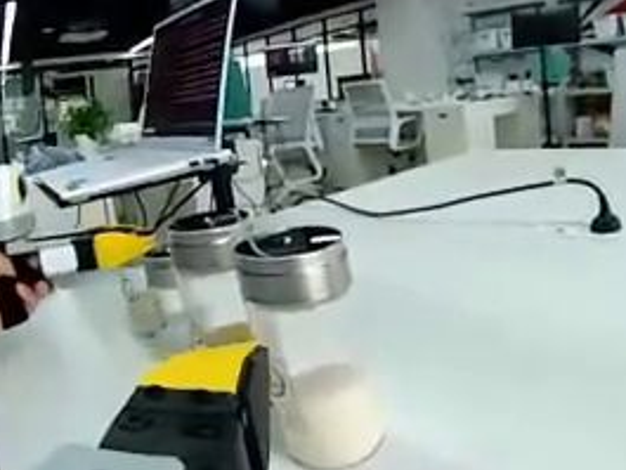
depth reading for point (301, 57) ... 5.56 m
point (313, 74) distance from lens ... 5.68 m
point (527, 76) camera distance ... 4.91 m
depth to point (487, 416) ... 0.26 m
